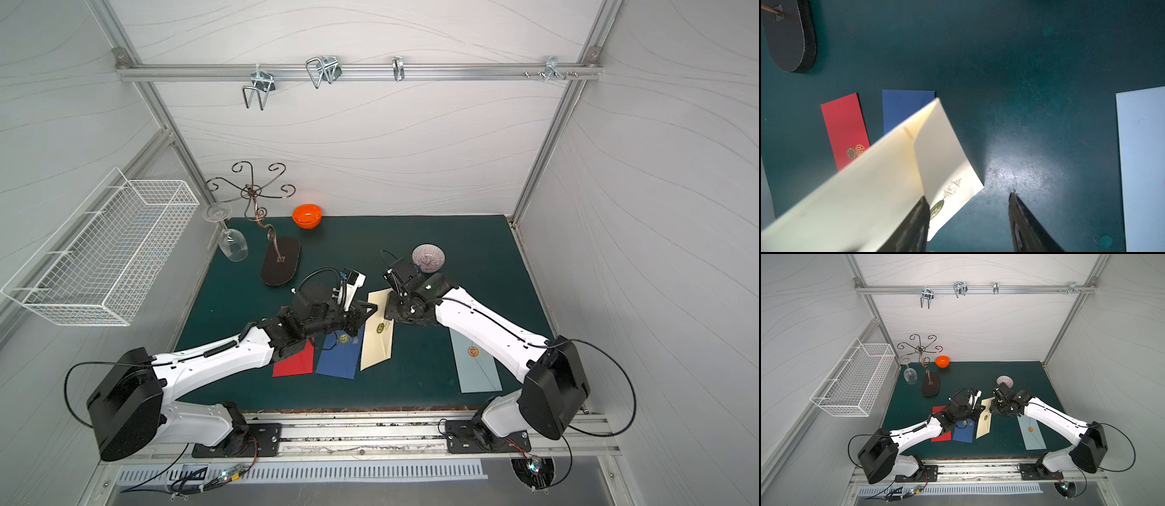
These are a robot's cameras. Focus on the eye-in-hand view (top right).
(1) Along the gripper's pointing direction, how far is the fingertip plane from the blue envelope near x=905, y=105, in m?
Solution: Roughly 0.182 m
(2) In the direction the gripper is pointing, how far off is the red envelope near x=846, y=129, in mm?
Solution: Roughly 204 mm
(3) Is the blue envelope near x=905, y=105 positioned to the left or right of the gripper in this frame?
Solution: Left
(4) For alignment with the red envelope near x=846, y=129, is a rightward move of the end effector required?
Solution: No
